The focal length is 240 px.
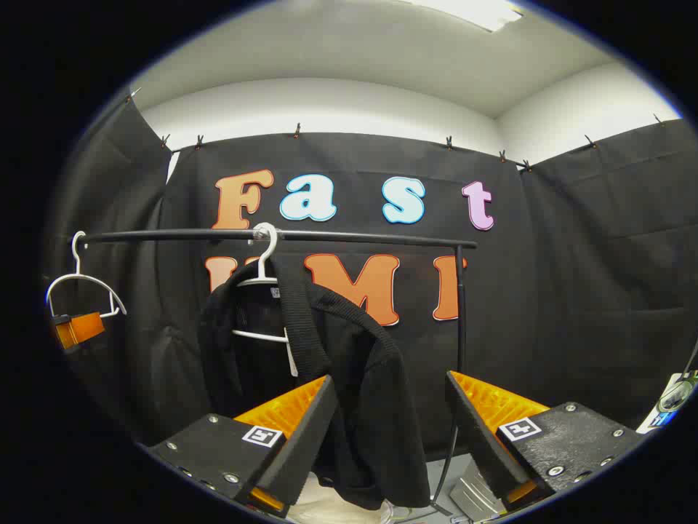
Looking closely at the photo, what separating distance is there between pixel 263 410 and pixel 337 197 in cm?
99.0

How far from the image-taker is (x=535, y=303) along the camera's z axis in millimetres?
992

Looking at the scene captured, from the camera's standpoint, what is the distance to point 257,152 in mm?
988

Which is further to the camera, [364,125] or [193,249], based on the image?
[364,125]

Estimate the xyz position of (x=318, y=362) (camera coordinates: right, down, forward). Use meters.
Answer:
(-0.037, 0.126, 0.232)

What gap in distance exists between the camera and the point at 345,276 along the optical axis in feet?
3.027

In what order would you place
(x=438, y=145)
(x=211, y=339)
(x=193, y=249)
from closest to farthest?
(x=211, y=339), (x=193, y=249), (x=438, y=145)

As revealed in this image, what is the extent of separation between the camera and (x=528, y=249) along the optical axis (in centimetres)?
103.3

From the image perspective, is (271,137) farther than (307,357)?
Yes

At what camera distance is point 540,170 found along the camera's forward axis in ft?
3.252

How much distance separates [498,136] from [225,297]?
2463 mm

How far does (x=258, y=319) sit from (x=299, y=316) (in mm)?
137

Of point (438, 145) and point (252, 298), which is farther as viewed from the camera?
point (438, 145)

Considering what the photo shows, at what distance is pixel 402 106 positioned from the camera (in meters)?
1.336

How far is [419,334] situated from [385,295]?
10.02 inches

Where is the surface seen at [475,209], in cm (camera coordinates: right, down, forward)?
(63.1, -30.8, 101.6)

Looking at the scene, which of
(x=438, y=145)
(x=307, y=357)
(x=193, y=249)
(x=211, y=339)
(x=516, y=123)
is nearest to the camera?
(x=307, y=357)

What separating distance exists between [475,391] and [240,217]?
3.469 ft

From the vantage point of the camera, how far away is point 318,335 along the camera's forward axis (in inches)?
10.07

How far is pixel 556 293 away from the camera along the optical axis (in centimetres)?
87.9

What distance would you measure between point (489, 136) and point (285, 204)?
1916 millimetres

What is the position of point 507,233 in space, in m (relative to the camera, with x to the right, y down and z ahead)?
(0.849, -0.182, 1.026)

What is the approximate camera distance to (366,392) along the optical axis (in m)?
0.234
